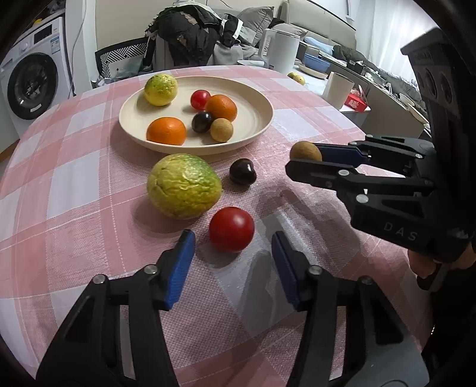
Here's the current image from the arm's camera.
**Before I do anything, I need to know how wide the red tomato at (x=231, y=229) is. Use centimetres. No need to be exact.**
3 cm wide.

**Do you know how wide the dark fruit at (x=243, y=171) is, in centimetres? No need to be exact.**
Maybe 2 cm.

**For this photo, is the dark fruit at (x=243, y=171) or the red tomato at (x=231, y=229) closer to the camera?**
The red tomato is in front.

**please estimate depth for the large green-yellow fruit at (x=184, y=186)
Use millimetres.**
Around 110 mm.

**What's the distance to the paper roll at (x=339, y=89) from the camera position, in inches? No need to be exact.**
It's roughly 20 in from the lens.

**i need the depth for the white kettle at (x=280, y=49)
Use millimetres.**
633 mm from the camera.

